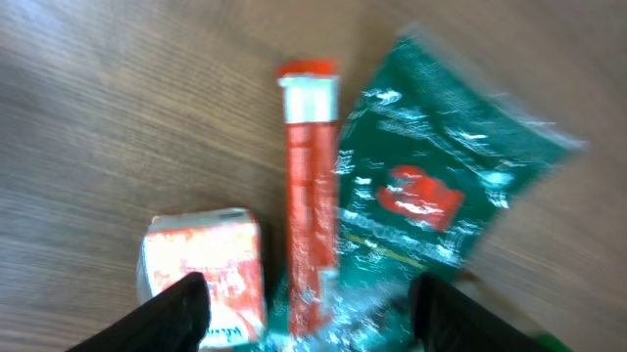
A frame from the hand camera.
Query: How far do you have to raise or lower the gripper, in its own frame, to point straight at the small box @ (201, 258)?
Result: down: 1.3 in
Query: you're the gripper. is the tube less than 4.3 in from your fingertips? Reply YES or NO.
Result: YES
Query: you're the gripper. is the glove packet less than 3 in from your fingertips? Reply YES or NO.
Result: NO
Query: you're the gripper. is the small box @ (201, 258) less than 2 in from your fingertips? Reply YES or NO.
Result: NO
